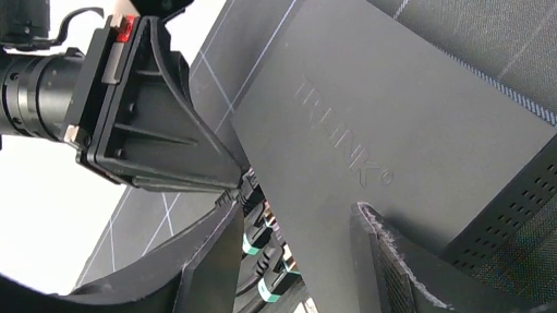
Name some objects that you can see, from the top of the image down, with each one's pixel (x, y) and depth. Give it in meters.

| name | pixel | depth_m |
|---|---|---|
| black cable | [256, 197] | 0.233 |
| black cable | [254, 278] | 0.230 |

